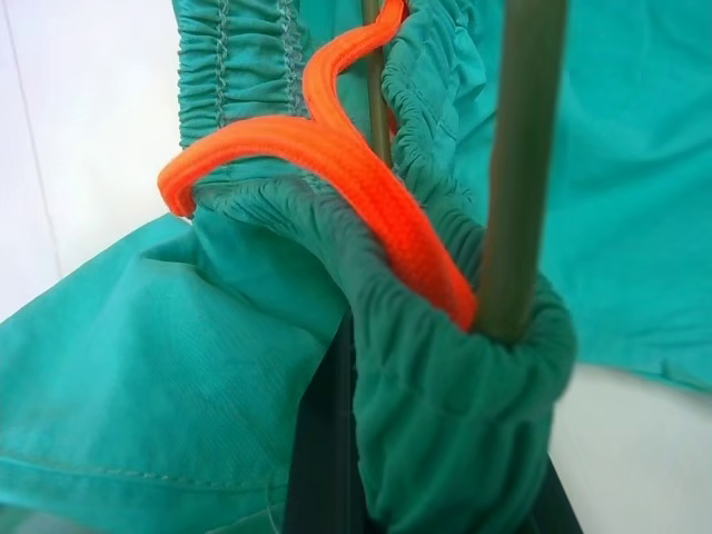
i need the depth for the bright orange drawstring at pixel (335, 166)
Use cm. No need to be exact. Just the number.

6

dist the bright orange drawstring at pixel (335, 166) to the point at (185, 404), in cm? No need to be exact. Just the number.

5

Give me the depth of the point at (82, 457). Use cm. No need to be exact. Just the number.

8

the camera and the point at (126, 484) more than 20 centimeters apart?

No

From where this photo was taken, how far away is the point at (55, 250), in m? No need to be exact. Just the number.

0.22

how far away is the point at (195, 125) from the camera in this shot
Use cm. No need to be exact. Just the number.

10

